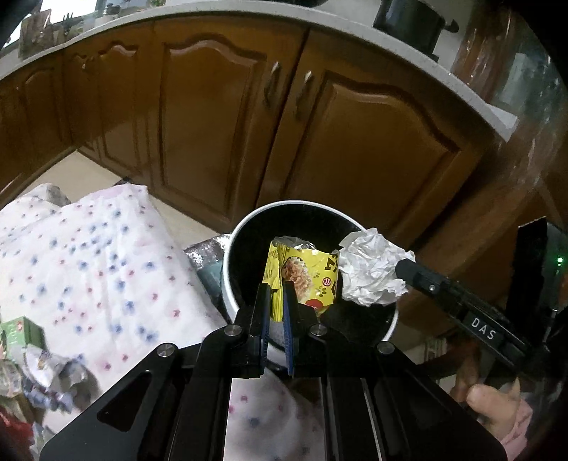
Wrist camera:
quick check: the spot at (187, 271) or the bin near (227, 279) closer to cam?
The bin near (227, 279).
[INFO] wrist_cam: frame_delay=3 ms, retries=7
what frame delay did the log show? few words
3 ms
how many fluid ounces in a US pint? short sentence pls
A US pint is 16 US fluid ounces.
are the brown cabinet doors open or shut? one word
Shut
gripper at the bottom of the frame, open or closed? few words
Slightly open
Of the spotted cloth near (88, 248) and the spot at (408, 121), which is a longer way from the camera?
The spot at (408, 121).
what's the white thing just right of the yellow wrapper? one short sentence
It's a crumpled piece of white paper or plastic.
